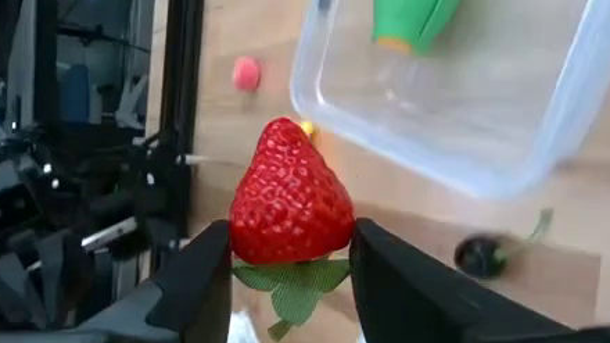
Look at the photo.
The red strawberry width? Around 2.6 cm, I'd say.
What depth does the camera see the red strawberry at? Roughly 10.2 cm.
